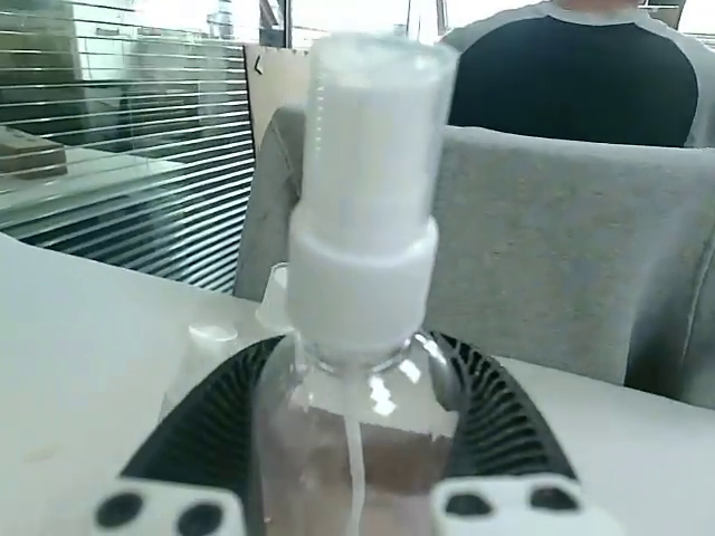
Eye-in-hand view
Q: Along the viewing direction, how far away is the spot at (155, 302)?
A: approximately 499 mm
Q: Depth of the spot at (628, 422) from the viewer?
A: approximately 374 mm
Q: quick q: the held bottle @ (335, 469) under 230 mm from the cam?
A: yes
